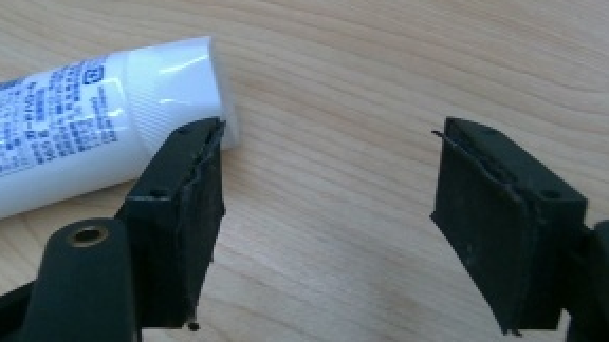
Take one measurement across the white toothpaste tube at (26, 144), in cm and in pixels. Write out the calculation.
Physical span ≈ 3.8 cm
Edge pixels: (7, 82), (44, 203)
Span in the image = √((44 - 7)² + (203 - 82)²) = 127 px
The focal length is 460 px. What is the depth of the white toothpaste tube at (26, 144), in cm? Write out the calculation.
Distance from the camera = focal length × physical span / span in the image = 460 × 3.8 / 127 = 13.8 cm
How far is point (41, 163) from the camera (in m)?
0.130
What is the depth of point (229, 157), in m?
0.160
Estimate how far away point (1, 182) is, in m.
0.130
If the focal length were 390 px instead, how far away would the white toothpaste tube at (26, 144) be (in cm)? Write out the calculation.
Distance from the camera = focal length × physical span / span in the image = 390 × 3.8 / 127 = 11.7 cm
